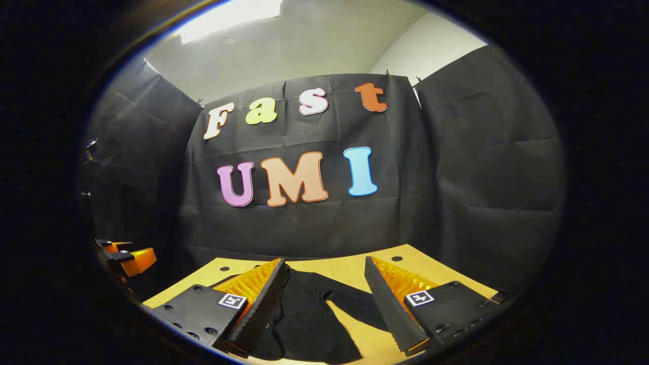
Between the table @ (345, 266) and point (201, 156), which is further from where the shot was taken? point (201, 156)
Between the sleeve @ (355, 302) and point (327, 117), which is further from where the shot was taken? point (327, 117)
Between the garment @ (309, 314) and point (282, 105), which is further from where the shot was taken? point (282, 105)
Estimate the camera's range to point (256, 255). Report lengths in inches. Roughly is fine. approximately 37in
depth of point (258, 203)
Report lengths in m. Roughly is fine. approximately 0.94m
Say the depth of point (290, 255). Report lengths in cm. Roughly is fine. approximately 92cm
